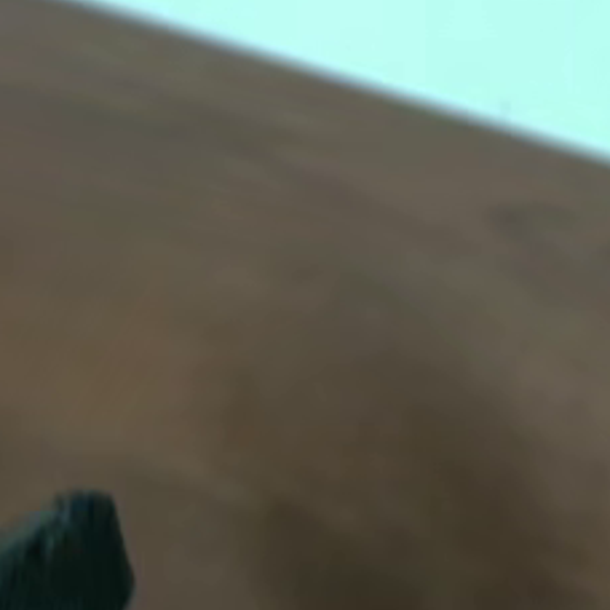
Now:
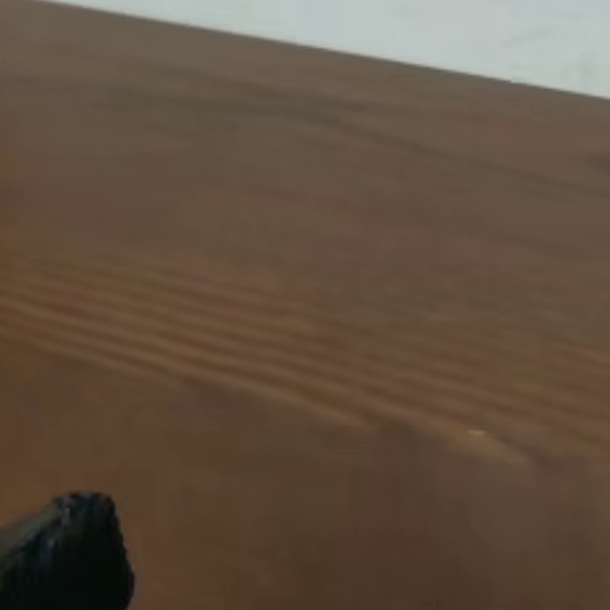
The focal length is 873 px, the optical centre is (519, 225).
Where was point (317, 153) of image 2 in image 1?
[246, 195]
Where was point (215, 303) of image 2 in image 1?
[146, 370]
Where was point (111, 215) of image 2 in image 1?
[59, 264]
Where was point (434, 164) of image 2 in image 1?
[350, 213]
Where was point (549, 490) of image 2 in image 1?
[396, 568]
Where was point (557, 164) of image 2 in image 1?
[460, 217]
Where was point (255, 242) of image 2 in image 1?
[184, 301]
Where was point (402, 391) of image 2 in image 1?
[293, 468]
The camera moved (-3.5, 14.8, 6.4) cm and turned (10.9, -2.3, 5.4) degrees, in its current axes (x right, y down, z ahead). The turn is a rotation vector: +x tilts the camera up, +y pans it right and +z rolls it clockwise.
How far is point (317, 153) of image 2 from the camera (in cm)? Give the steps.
Match in image 1: (246, 195)
Lens distortion: small
With the camera's turn undone = (246, 195) rotated by (-10.9, 2.3, -5.4) degrees = (287, 386)
Disparity in y = 386 - 153 = 233 px
Pixels from centre = 386 - 225 = 161 px
Depth = (focal length * move down - pixels from centre * move ahead) / disparity = (873 * 14.8 - 161 * 6.4) / 233 = (12920.4 - 1030.4) / 233 = 11890 / 233 = 51.0 cm
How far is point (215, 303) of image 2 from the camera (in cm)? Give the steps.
Match in image 1: (146, 370)
Lens distortion: small
With the camera's turn undone = (146, 370) rotated by (-10.9, 2.3, -5.4) degrees = (191, 579)
Disparity in y = 579 - 303 = 276 px
Pixels from centre = 579 - 225 = 354 px
Depth = (focal length * move down - pixels from centre * move ahead) / disparity = (873 * 14.8 - 354 * 6.4) / 276 = (12920.4 - 2265.6) / 276 = 10654.8 / 276 = 38.6 cm
